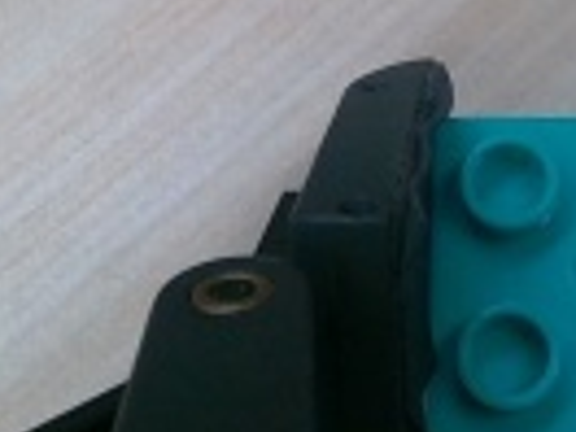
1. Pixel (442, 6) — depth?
I'd say 12.0cm.
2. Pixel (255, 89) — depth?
I'd say 12.3cm.
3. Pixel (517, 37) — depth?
I'd say 11.7cm.
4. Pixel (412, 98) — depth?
I'd say 8.8cm.
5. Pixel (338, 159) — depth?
I'd say 8.2cm.
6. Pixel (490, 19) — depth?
I'd say 11.8cm.
